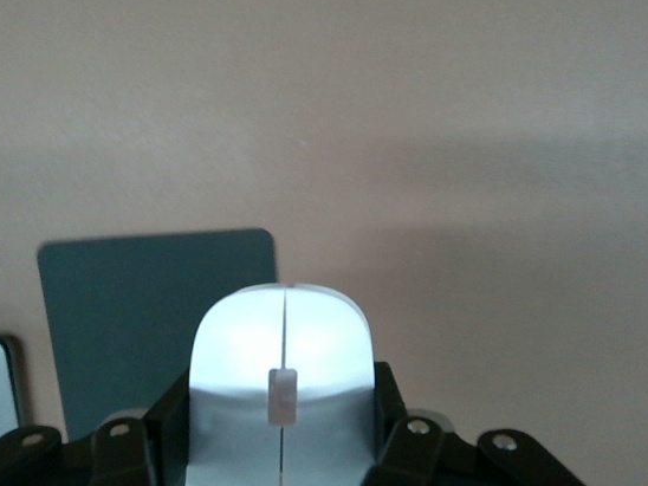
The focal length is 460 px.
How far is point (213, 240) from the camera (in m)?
0.30
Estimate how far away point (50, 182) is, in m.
0.30
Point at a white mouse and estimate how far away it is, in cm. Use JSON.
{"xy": [282, 380], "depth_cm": 12.9}
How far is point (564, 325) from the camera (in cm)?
30.1
